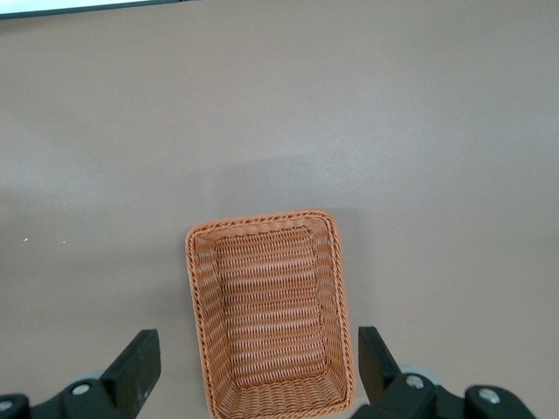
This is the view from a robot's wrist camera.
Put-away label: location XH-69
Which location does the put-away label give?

The label gives location XH-69.

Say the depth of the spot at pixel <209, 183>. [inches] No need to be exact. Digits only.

23

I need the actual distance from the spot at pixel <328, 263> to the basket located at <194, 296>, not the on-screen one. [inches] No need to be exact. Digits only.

9

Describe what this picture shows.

A rectangular orange-brown basket with a braided rim lies on a smooth light surface, with dark gripper parts at the lower left and right.

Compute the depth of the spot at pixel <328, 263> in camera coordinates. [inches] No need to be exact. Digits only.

22

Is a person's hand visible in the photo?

No, there is no person's hand in view.

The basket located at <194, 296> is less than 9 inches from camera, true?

Nope.

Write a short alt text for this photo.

An empty woven basket sits on a plain grey surface between two black gripper fingers.

